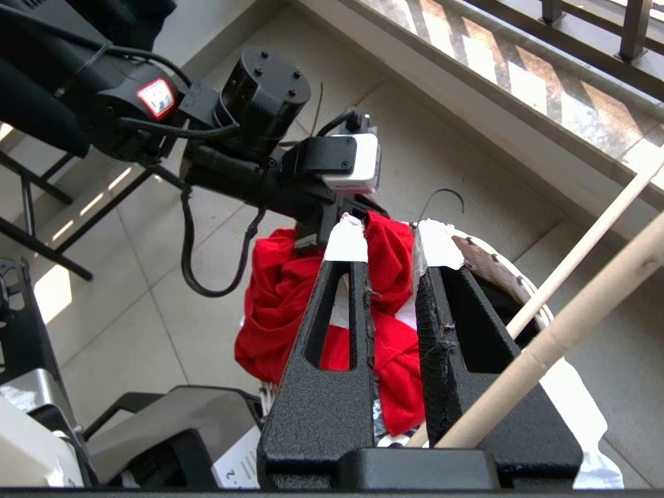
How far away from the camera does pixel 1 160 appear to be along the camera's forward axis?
1.360 meters

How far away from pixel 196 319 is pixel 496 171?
2.515ft

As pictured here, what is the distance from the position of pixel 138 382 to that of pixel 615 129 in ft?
3.649

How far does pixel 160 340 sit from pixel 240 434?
0.569m

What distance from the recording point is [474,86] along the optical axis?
721mm

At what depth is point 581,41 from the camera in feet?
1.852

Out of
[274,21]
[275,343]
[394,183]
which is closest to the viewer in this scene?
[275,343]

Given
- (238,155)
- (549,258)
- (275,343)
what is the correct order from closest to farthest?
(238,155) → (275,343) → (549,258)

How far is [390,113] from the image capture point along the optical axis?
3.580 feet

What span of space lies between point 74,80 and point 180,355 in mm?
893

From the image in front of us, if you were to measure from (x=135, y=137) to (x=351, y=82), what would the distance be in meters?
0.966

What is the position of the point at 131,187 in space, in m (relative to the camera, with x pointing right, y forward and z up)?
(-0.537, 1.239, 0.165)

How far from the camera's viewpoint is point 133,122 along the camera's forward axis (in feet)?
1.001

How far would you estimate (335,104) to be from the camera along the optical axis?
1196mm

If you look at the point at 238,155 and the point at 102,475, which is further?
the point at 102,475

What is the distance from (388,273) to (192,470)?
448mm

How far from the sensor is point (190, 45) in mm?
1452

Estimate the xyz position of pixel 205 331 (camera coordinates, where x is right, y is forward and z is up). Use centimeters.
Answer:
(-29.8, 108.4, -19.5)

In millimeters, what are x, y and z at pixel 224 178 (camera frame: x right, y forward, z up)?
(-84, 360, 56)

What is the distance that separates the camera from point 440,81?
835mm

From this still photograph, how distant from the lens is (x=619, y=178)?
55.8 centimetres

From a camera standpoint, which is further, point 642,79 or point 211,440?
point 211,440

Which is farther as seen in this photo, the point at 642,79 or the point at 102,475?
the point at 102,475
